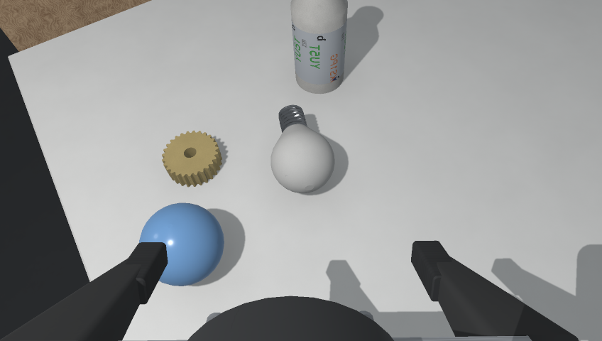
(1) Wrist camera view: which way, up or down, to aim the gripper at the bottle @ (319, 43)?
Solution: up
(2) Which side would I find the bottle @ (319, 43) on relative to my fingers, left or right?
Solution: right
(3) For alignment with the gear @ (195, 165), would you move the gripper left or right?
Solution: left
(4) Shift needed to aim at point (591, 332), excluding any forward motion (cm)? Roughly is fine.
Solution: right 23, then down 14
(5) Is the fingertip distance to the bulb @ (300, 154) shorter than 30 centimetres?
Solution: Yep.
